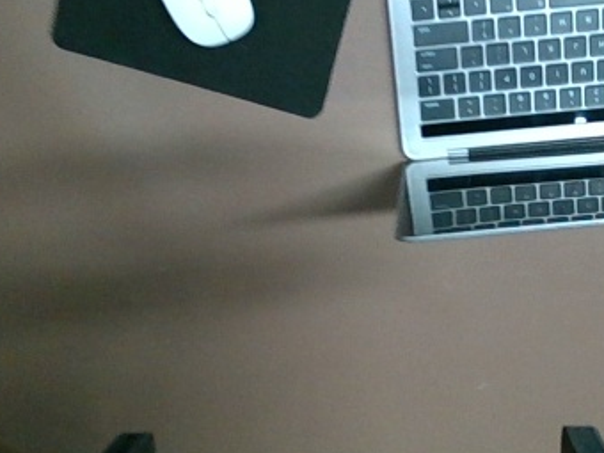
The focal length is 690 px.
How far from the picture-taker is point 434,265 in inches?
21.42

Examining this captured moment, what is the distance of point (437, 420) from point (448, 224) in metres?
0.284

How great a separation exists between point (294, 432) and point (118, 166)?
0.267 m

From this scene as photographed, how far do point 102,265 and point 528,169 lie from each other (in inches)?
13.64

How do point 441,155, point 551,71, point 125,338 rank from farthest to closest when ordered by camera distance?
point 125,338
point 441,155
point 551,71

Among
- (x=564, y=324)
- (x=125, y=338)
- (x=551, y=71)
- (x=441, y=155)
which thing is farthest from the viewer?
(x=125, y=338)

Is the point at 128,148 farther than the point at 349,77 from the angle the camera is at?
Yes

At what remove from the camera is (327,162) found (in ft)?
1.742

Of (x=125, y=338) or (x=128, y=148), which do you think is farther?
(x=125, y=338)

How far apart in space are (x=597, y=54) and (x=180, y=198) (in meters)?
0.335

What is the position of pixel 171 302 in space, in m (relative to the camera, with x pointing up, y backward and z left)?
(-0.061, -0.588, 0.104)

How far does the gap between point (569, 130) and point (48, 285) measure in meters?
0.433

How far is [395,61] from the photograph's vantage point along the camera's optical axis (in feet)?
1.618

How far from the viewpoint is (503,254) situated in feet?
1.749

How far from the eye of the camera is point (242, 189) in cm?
54.8

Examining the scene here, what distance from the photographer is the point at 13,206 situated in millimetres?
581

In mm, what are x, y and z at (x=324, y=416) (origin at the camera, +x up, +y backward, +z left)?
(-162, -601, -21)

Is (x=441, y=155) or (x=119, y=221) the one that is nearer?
(x=441, y=155)

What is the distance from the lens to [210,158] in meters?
0.544

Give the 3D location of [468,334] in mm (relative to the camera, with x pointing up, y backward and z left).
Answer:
(-89, -559, -137)

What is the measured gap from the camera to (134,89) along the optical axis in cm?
53.6

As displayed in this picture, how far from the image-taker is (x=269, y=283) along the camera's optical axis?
570 mm

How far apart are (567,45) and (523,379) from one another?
276mm
